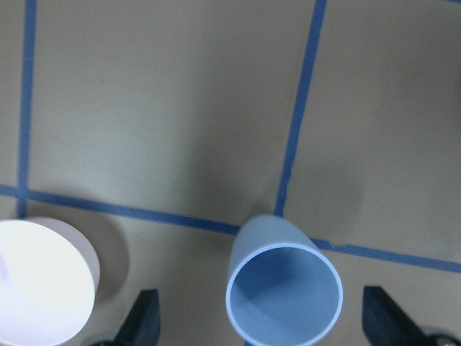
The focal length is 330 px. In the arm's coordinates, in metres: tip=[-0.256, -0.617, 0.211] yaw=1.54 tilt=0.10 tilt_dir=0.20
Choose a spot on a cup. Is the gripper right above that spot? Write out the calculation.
Cup: pixel (284, 293)
Spot straight below the gripper: (240, 188)
Offset right in the image ≈ 0.037 m
Offset up in the image ≈ -0.084 m
Image right, in the arm's axes = (cos(yaw), sin(yaw)) = (cos(1.54), sin(1.54)) = (0.031, 1.000)
Image up, in the arm's axes = (-sin(yaw), cos(yaw)) = (-1.000, 0.031)
Move = offset right × image right + offset up × image up = 0.037 × (0.031, 1.000) + (-0.084) × (-1.000, 0.031) = (0.085, 0.034) m
Target = tip + move = (-0.256, -0.617) + (0.085, 0.034) = (-0.171, -0.583) m
Length of the move = √(0.085² + 0.034²) = 0.092 m
Lined up (within 0.02 m)? 0.092 ≥ 0.02, so no
